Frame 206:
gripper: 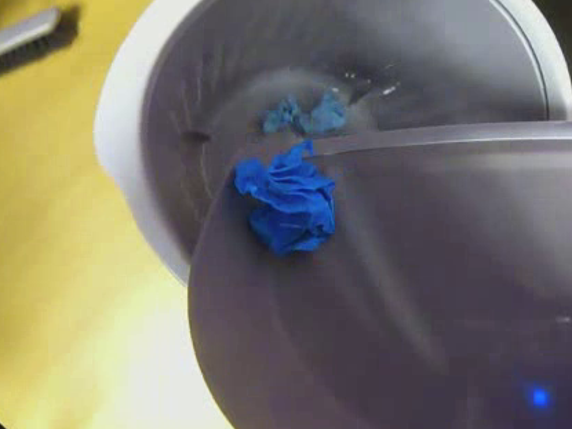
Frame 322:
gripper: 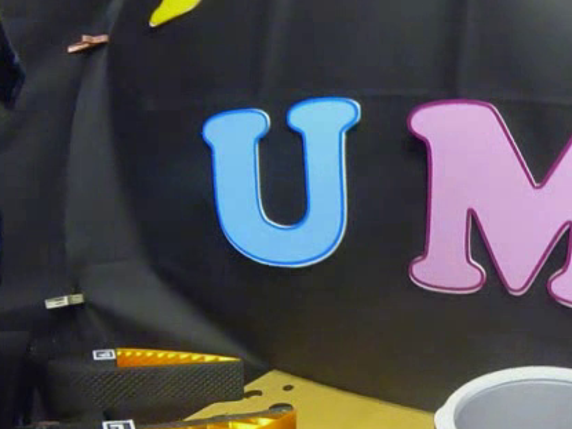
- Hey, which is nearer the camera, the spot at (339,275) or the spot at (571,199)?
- the spot at (571,199)
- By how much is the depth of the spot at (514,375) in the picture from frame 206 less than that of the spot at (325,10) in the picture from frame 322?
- 492 mm
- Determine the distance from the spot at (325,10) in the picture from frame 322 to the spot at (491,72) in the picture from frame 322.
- 284 mm
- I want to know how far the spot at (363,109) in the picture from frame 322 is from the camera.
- 615 mm
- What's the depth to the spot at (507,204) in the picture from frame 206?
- 153 mm
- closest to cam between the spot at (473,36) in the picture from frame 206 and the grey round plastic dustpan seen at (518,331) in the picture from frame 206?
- the grey round plastic dustpan seen at (518,331) in the picture from frame 206
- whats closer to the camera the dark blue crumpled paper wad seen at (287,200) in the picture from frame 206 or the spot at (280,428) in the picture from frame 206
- the spot at (280,428) in the picture from frame 206
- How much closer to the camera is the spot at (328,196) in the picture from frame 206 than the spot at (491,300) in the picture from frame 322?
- 369 mm
